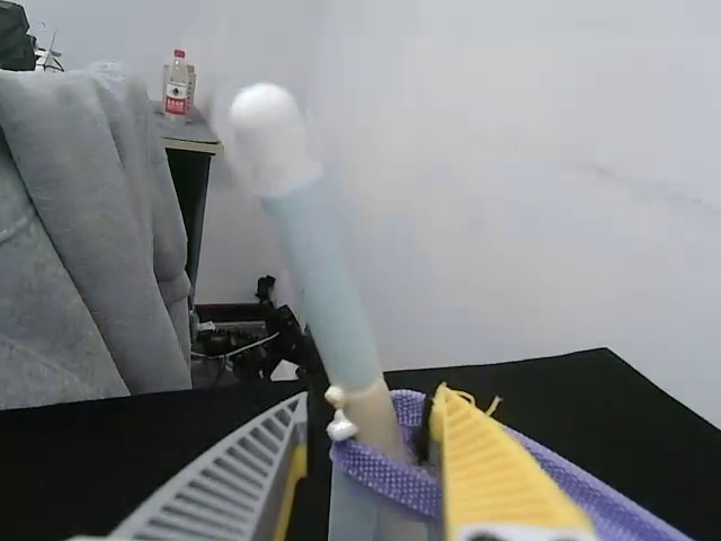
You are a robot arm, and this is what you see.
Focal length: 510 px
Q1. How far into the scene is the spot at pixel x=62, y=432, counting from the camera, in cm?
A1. 36.5 centimetres

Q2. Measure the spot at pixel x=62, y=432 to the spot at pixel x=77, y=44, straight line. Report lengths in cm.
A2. 143.6 centimetres

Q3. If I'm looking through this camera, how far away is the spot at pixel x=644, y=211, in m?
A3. 0.639 metres

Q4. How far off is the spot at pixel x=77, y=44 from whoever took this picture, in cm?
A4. 145.5 centimetres

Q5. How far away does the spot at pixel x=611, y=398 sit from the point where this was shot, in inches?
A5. 21.0 inches

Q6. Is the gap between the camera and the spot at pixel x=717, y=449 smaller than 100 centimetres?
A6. yes

